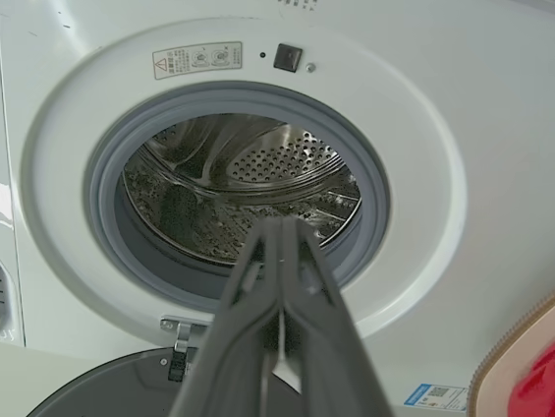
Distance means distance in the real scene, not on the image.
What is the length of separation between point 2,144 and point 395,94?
37.7 cm

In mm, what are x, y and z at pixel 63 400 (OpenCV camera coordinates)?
(-254, 227, 568)

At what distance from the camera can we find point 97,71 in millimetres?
430

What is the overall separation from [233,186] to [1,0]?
63.5 cm

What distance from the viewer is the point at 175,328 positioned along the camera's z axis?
2.226ft

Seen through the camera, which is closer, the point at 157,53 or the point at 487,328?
the point at 157,53

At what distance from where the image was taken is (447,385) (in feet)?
2.454

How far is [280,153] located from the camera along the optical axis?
0.935m

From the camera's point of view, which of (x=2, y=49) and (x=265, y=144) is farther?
(x=265, y=144)

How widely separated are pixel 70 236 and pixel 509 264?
0.514 metres

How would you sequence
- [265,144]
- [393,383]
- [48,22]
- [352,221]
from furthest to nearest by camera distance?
[265,144] > [393,383] > [352,221] > [48,22]

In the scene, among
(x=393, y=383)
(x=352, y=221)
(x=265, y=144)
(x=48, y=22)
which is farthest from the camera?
(x=265, y=144)

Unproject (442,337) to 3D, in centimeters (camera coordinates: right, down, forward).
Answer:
(22.5, 17.7, 66.7)

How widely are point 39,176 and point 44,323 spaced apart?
23.8 centimetres

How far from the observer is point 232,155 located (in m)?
0.941

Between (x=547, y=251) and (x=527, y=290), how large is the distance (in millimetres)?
68

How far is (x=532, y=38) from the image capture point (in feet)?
1.323

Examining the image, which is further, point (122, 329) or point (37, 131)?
point (122, 329)

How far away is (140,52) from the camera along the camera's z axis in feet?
1.388

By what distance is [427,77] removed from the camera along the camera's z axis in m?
0.423

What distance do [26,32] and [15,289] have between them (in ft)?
1.086

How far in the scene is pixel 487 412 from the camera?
1.987ft

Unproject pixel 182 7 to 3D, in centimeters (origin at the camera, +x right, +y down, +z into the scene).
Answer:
(-7.6, -16.0, 38.2)
